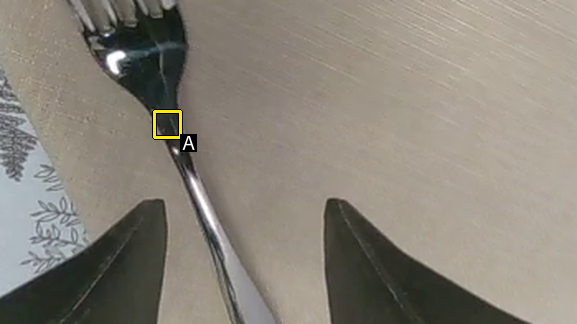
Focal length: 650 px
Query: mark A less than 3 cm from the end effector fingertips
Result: no
